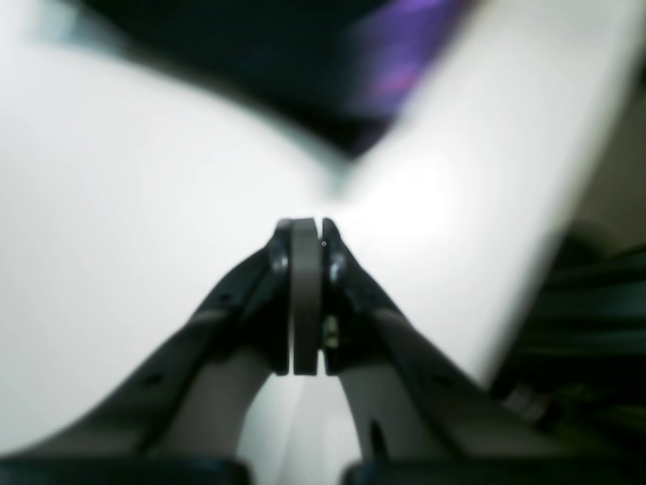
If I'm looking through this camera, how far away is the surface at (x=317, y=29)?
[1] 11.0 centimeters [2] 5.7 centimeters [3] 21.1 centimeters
[3]
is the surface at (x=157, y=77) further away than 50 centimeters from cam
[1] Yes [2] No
[2]
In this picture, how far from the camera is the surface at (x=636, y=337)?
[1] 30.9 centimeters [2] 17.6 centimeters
[2]
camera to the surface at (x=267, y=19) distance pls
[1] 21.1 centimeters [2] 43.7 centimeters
[1]
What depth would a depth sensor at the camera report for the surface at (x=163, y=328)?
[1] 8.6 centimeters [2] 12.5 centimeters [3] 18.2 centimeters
[3]
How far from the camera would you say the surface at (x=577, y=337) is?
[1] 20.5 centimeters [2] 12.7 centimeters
[1]
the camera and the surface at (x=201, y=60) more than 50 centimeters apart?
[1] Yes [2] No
[2]
